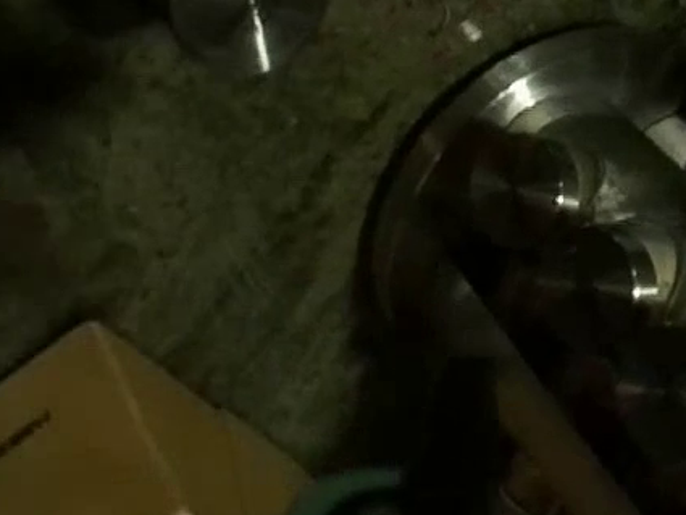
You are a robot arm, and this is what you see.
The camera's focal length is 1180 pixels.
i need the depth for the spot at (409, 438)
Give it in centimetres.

63.8

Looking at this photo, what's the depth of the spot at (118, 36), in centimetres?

43.1

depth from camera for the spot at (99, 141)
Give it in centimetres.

45.3

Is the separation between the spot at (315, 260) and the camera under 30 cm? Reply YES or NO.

NO

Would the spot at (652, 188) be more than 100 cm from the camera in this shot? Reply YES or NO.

NO

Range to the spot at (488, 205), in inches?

18.2

